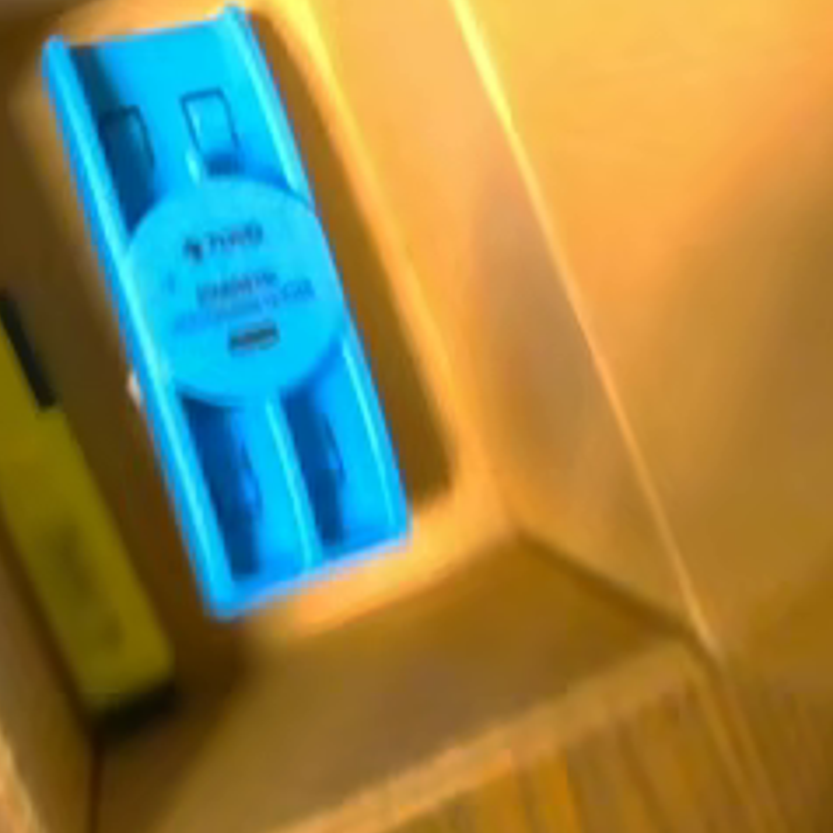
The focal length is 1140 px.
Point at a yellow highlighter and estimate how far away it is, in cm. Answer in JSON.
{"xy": [57, 523], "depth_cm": 28.8}
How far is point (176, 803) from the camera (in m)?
0.247
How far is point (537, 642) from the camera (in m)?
0.257
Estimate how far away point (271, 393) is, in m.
0.270
